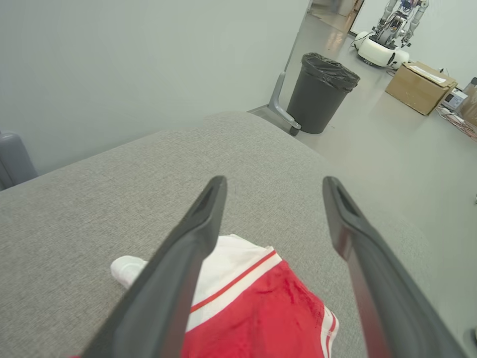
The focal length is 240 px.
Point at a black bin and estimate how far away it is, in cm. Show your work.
Pixel: (327, 81)
Endpoints: (295, 119), (335, 61)
Size in pixels = √((335 - 295)² + (119 - 61)²) = 70 px
Real size ≈ 32.8 cm
Distance from the camera = focal length × real size / size in pixels = 240 × 32.8 / 70 = 112.5 cm
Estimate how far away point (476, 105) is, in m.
2.338
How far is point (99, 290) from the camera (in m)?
0.205
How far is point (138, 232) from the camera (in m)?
0.254
